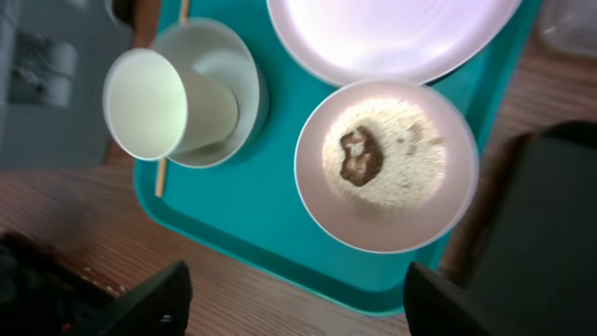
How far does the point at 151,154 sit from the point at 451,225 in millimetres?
212

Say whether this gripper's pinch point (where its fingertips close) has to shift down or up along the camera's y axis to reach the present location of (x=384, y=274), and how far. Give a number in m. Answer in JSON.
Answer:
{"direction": "down", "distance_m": 0.058}

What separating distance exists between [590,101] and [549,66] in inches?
1.35

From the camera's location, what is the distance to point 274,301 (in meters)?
0.301

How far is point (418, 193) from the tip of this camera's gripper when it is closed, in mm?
158

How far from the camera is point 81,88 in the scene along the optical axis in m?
0.301

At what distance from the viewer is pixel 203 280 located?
0.328m

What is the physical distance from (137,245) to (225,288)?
0.123 metres

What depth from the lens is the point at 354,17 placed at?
23.9cm

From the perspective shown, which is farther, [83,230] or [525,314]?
[83,230]

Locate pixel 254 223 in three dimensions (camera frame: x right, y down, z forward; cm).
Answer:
(-4.1, 5.5, 29.7)

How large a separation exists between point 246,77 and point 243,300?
223 mm

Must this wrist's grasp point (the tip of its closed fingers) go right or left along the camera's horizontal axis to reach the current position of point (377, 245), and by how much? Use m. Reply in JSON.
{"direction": "right", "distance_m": 0.059}

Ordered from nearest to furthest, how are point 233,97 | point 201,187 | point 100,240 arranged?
point 233,97, point 201,187, point 100,240

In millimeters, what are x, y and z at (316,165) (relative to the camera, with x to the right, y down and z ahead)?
(16, -1, 242)

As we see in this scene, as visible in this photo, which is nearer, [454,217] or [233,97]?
[454,217]

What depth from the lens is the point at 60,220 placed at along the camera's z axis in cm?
39.6

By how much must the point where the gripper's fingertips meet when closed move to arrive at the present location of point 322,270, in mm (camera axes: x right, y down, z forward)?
(24, 60, 183)

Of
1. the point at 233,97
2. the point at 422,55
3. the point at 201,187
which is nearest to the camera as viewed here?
the point at 422,55

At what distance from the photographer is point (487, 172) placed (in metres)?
0.227

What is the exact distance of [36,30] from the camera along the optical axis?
0.821 feet

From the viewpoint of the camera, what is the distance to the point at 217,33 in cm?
24.3

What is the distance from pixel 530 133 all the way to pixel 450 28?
96mm

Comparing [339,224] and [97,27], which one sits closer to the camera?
[339,224]

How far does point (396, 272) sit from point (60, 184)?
418mm

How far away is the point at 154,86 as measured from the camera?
0.690ft

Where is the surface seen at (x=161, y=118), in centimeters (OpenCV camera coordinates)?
(-9.4, -3.4, 21.2)
